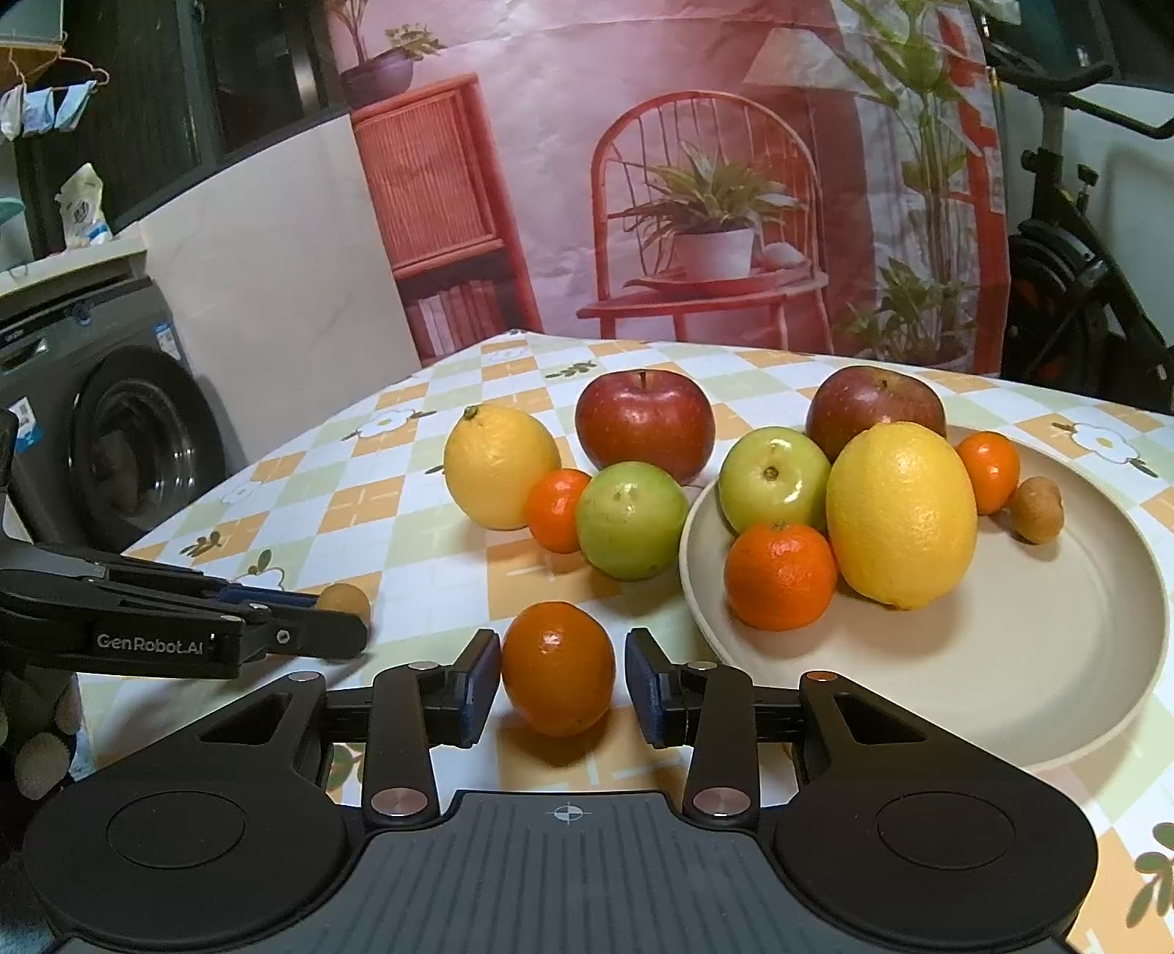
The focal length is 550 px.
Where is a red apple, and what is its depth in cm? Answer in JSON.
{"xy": [644, 422], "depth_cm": 24.2}
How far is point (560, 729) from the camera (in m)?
0.14
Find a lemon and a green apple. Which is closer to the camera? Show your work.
Lemon: pixel (902, 514), depth ≈ 14.1 cm
Green apple: pixel (630, 517), depth ≈ 19.4 cm
Compare the depths: 14.1 < 19.4
Answer: lemon
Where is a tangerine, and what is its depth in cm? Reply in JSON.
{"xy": [558, 667], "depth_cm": 13.8}
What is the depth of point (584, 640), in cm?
14.3
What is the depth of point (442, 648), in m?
0.21
